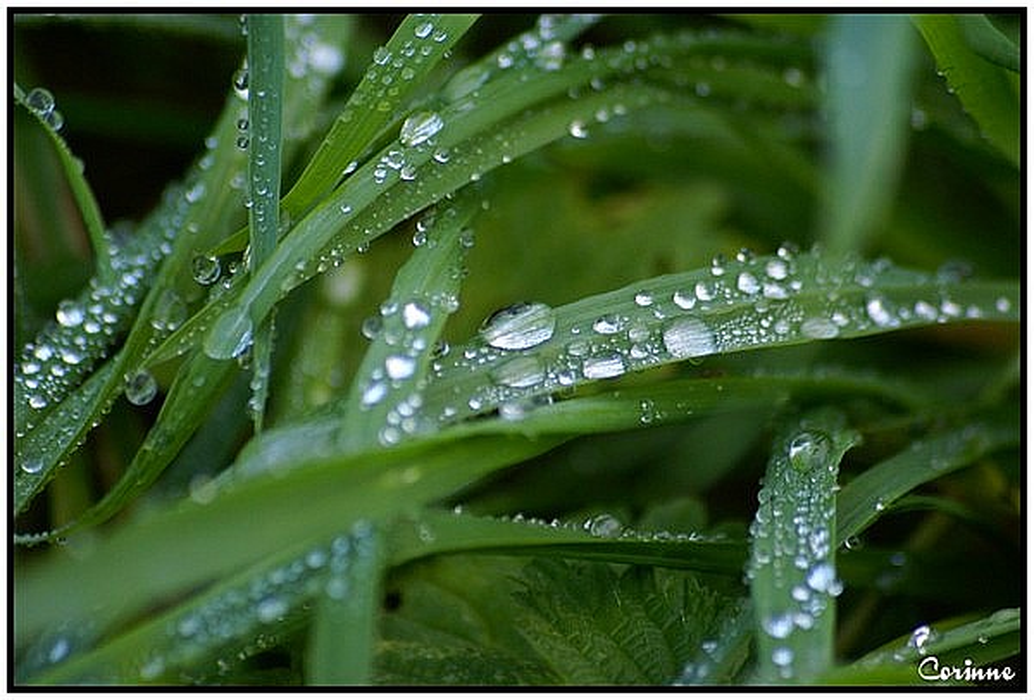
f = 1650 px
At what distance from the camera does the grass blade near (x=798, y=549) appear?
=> 11.7 centimetres, roughly.
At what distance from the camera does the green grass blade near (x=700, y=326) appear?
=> 12.5 centimetres, roughly.
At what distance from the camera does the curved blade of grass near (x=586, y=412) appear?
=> 11.9 centimetres, roughly.
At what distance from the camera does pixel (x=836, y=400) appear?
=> 14.8 centimetres, roughly.
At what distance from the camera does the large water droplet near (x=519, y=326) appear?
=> 12.2 centimetres, roughly.
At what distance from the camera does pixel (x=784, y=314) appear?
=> 13.0 centimetres, roughly.
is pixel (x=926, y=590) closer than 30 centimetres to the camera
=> yes
